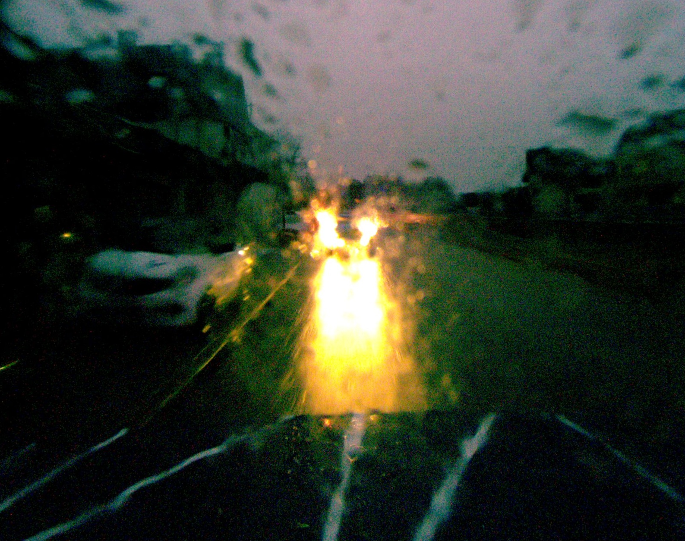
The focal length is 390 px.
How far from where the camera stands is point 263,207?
34.3m

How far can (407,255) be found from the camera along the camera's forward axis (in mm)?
15249

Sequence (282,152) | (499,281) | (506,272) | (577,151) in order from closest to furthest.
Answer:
(499,281), (506,272), (282,152), (577,151)

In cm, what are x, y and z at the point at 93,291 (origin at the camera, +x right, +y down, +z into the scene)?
(-294, 22, 485)

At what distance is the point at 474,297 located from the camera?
25.6 feet

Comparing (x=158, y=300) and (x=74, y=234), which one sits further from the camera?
(x=74, y=234)

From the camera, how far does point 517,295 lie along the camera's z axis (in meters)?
7.78

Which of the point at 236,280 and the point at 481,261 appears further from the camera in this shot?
the point at 481,261

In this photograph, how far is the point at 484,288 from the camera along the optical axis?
8.60 metres

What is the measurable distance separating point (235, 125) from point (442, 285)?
583 inches

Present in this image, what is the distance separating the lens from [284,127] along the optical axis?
683 inches

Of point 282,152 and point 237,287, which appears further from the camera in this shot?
point 282,152

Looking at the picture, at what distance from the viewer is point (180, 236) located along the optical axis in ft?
16.4

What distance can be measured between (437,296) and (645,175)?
119 feet

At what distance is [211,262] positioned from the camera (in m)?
5.54

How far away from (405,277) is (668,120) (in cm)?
3470

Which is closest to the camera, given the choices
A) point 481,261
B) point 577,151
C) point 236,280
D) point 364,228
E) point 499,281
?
point 236,280

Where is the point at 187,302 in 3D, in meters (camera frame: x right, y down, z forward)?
(-1.88, 0.36, 4.96)

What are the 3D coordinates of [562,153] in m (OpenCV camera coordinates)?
(34.49, -18.27, 58.41)

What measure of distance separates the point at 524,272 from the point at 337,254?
22.7 ft

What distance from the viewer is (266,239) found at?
77.0ft

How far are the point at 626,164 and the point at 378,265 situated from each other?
36067 mm

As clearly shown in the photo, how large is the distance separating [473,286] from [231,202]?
13.7 meters
